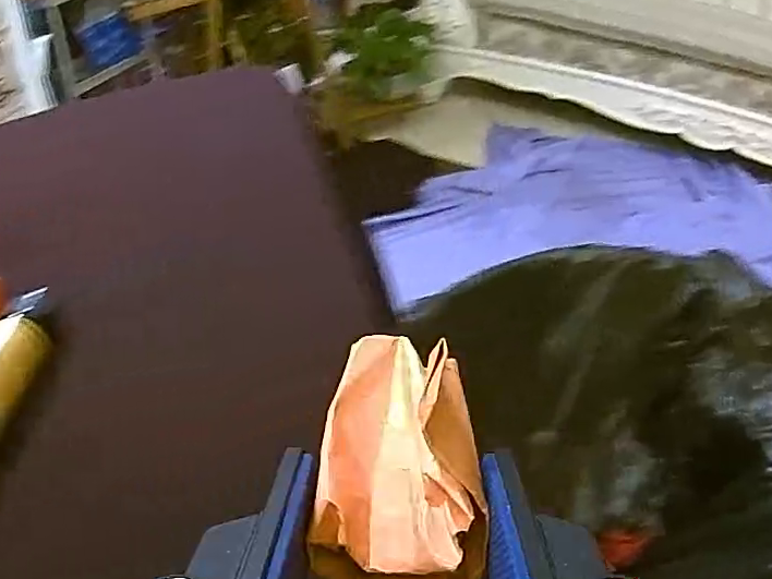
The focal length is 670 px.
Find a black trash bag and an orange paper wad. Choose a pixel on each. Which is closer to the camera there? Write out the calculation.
Black trash bag: pixel (704, 407), depth ≈ 35.4 cm
Orange paper wad: pixel (398, 472), depth ≈ 10.8 cm
Compare the depths: 10.8 < 35.4
Closer to the camera: orange paper wad
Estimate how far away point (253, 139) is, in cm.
35.7
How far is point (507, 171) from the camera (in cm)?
151.7
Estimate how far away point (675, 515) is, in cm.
37.2
